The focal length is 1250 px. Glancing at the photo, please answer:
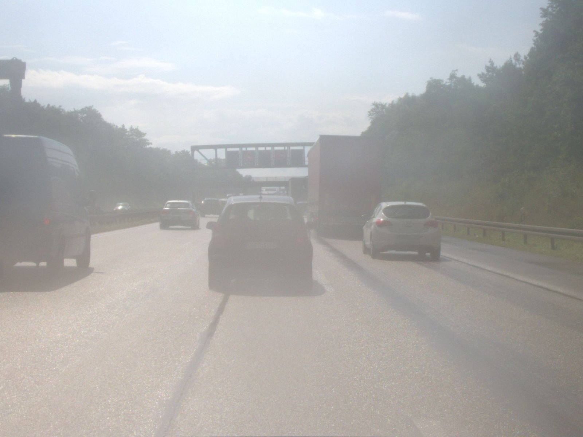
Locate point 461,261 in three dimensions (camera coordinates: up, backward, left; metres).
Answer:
(-1.05, -30.66, -4.17)

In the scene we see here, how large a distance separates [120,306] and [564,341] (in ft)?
22.4

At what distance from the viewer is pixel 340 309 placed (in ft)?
56.8

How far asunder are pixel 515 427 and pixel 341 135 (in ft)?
137

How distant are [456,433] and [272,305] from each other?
9.68 meters

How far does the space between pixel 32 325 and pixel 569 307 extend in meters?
7.67

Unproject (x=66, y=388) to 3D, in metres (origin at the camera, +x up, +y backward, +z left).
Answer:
(-1.36, -10.07, 1.82)

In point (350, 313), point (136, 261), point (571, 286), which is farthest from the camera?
point (136, 261)

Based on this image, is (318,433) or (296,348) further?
(296,348)

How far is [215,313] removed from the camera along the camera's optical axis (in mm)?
16455

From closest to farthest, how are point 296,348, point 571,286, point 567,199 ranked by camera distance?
point 296,348, point 571,286, point 567,199

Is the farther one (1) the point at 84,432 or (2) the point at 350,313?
(2) the point at 350,313

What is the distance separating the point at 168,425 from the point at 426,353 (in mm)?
4605

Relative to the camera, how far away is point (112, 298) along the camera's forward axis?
1886 centimetres

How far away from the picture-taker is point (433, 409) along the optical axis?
9.09 meters

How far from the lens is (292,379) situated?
10.5m

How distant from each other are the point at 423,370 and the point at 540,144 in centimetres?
5916

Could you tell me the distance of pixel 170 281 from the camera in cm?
2272

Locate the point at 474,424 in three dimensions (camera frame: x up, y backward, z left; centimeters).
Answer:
(-138, -840, -123)

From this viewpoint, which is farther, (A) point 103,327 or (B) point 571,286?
(B) point 571,286

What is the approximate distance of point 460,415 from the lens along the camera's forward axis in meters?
8.71

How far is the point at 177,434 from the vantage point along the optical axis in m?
8.10

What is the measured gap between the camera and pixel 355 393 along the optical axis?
32.4ft
